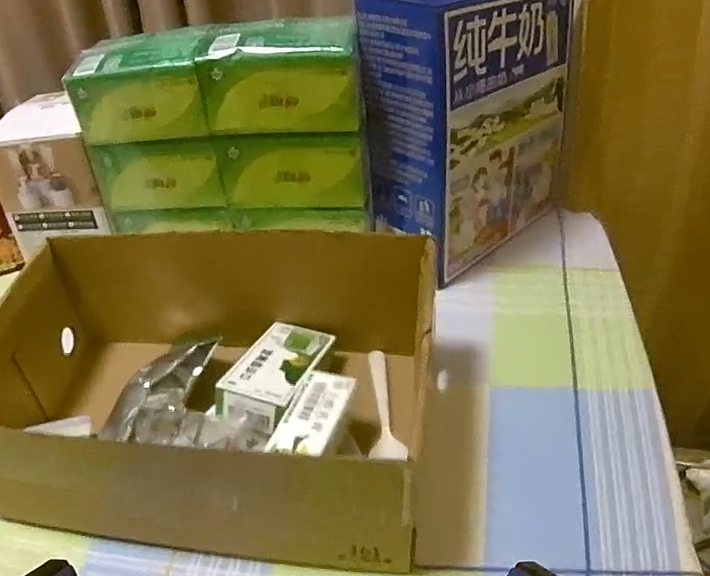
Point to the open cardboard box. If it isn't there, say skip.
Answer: (208,497)
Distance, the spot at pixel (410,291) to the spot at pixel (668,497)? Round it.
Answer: 26 centimetres.
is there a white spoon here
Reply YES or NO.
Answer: YES.
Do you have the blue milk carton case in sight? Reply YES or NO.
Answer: YES.
